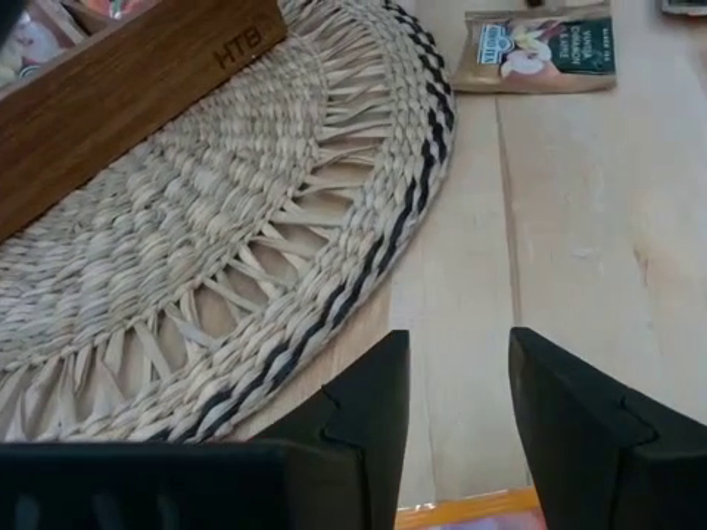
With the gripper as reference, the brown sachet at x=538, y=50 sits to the right.
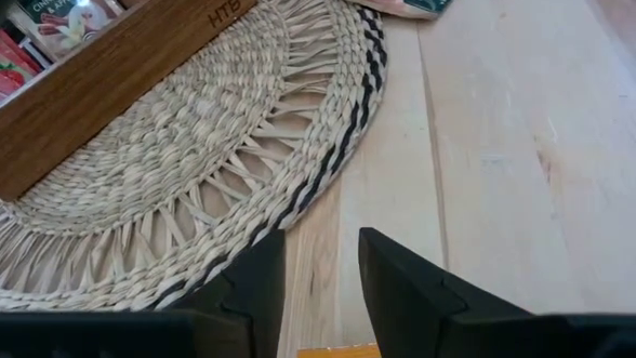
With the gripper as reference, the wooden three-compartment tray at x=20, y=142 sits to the left.
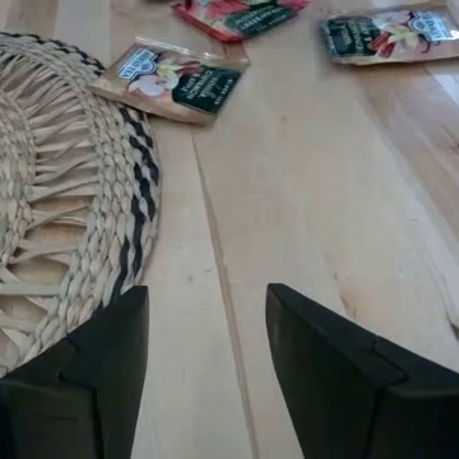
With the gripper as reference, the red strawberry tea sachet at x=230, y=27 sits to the right.
